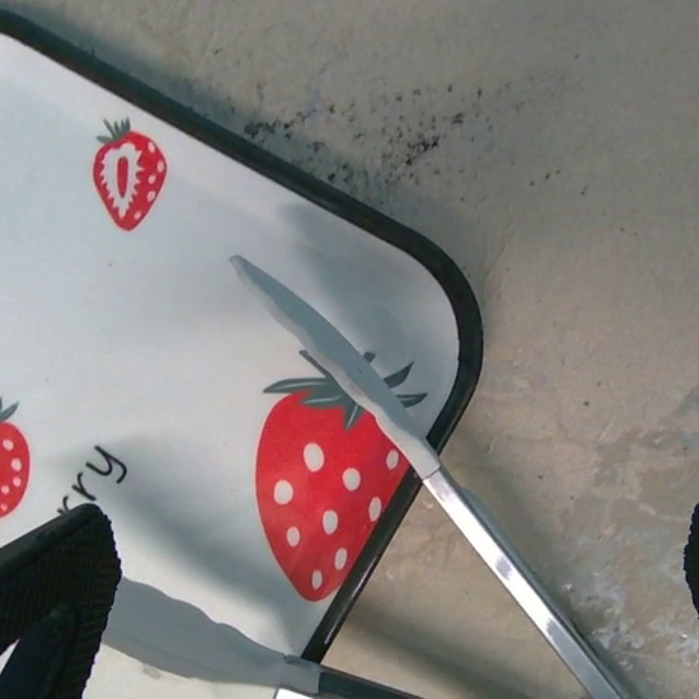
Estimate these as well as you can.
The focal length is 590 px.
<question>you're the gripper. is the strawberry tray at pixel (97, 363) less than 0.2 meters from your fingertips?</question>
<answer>Yes</answer>
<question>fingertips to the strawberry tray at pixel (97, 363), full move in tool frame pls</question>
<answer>0.115 meters to the left, 0.041 meters down, 0.122 meters forward</answer>
